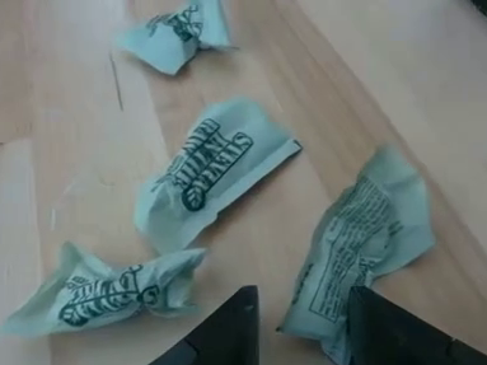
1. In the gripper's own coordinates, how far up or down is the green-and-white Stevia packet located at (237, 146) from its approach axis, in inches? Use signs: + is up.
+1.4
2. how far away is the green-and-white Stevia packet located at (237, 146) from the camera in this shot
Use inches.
5.3
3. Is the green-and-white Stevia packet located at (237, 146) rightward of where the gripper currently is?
nope
